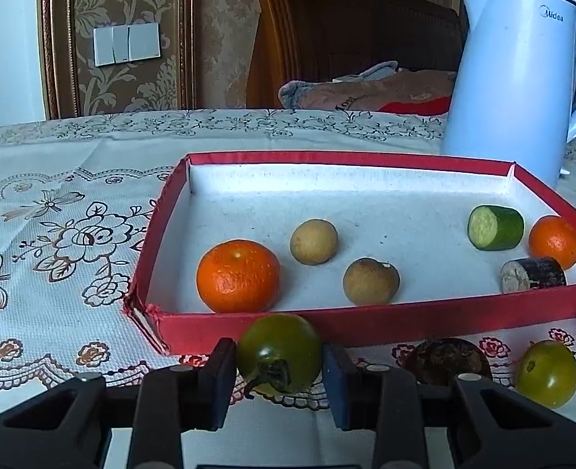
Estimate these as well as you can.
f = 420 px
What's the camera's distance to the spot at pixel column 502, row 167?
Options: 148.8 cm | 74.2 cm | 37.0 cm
37.0 cm
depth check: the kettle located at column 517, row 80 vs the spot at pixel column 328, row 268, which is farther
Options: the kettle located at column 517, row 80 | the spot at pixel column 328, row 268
the kettle located at column 517, row 80
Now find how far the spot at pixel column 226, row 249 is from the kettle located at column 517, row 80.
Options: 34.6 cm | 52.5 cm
34.6 cm
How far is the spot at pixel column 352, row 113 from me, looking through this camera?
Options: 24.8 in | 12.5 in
24.8 in
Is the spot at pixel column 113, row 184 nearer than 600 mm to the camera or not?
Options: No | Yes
Yes
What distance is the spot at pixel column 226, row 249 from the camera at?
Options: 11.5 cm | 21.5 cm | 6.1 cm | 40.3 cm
21.5 cm
